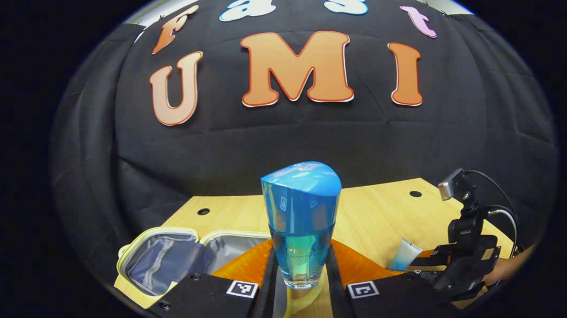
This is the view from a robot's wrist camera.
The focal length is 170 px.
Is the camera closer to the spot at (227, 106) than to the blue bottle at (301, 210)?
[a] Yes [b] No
[b]
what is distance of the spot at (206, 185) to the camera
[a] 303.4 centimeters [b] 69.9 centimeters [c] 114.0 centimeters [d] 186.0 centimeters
[b]
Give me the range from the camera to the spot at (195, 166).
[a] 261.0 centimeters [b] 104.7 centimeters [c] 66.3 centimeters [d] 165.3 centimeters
[c]
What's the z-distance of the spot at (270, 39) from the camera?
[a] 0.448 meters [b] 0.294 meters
[a]
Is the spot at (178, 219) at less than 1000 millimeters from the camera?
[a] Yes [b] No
[a]
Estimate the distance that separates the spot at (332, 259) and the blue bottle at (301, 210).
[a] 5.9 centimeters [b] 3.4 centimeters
[a]
